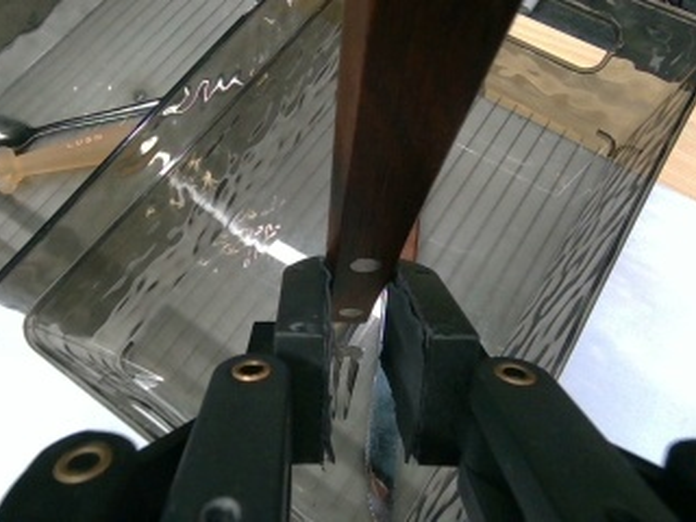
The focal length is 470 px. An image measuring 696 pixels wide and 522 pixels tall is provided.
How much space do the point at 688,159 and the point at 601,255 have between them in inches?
5.77

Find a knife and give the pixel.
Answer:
[403, 118]

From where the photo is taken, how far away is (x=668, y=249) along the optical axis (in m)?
0.256

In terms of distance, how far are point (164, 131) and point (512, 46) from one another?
0.195 m

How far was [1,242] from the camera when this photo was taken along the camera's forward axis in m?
0.237

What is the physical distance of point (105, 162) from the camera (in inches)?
6.82

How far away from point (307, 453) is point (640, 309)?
22.6cm

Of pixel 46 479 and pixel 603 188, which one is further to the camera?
pixel 603 188

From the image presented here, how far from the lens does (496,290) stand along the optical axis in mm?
240

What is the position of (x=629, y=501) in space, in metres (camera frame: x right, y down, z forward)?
(0.028, 0.024, 0.049)

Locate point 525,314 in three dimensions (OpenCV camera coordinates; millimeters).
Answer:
(85, 26, 236)

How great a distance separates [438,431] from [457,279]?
0.560 ft

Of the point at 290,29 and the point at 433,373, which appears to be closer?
the point at 433,373

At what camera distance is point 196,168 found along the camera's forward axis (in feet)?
0.622

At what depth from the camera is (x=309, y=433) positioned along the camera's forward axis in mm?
74

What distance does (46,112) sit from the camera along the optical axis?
26.8 cm

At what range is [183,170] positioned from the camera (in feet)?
0.596

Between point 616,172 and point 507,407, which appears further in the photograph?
point 616,172
